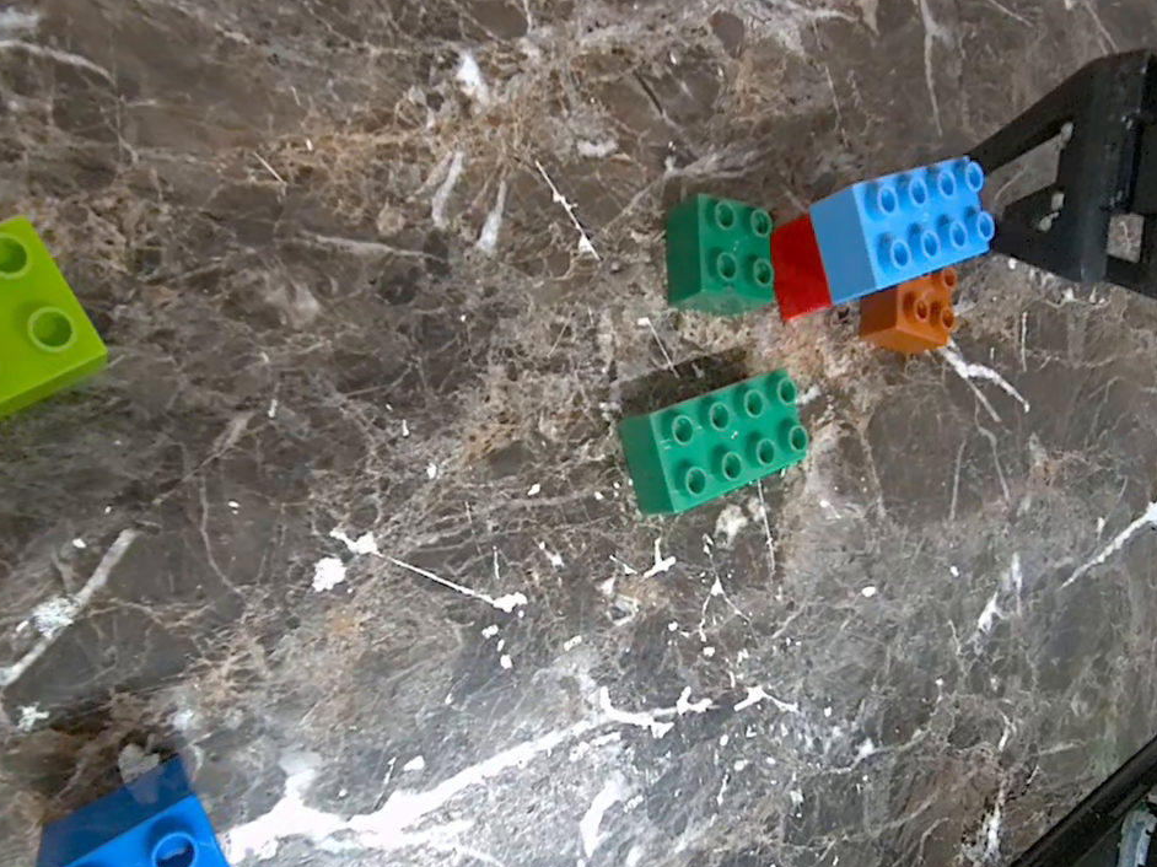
- the blue square @ (x=904, y=224) real width: 3.2 cm
- estimated depth of the blue square @ (x=904, y=224): 27.1 cm
